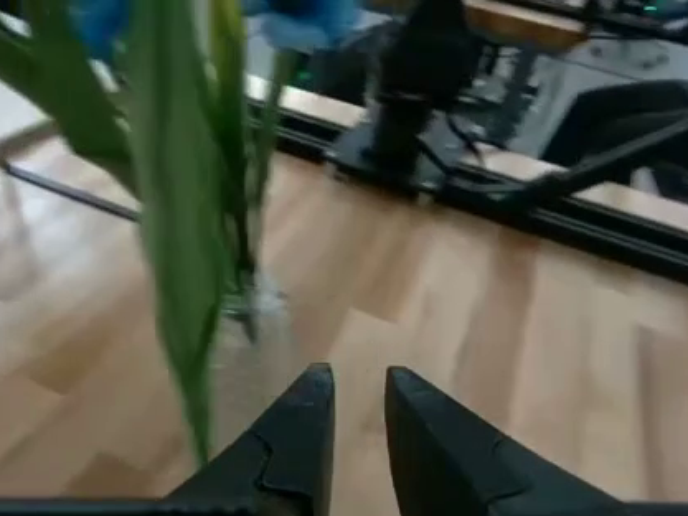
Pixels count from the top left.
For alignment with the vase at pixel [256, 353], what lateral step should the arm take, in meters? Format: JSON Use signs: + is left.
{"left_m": 0.038}
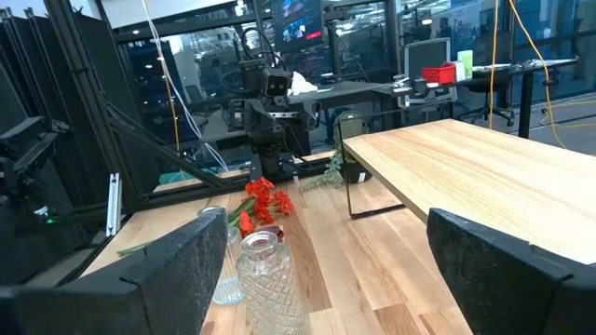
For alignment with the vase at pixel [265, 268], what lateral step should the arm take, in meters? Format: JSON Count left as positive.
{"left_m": 0.046}
